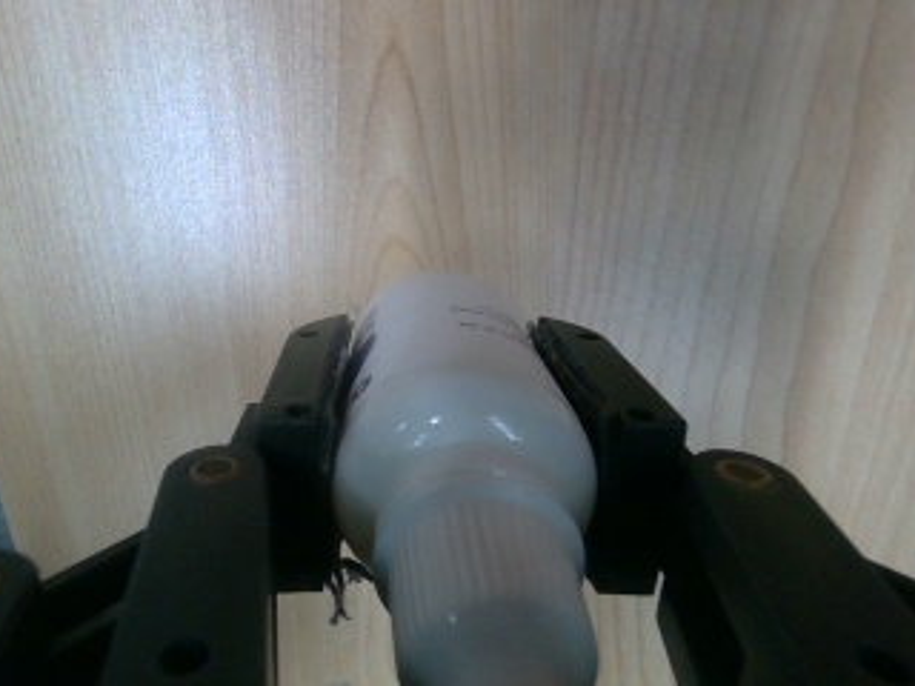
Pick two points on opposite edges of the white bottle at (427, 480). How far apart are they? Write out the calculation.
Physical size ≈ 3.1 cm
Endpoints: (335, 482), (592, 478)
Size in pixels = √((592 - 335)² + (482 - 478)²) = 257 px
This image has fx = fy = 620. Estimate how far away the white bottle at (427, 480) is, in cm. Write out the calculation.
Depth = focal length × physical size / size in pixels = 620 × 3.1 / 257 = 7.5 cm
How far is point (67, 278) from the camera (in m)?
0.166
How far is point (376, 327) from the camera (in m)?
0.097
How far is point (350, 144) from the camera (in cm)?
15.4
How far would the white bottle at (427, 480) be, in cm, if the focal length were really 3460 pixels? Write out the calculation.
Depth = focal length × physical size / size in pixels = 3460 × 3.1 / 257 = 41.7 cm
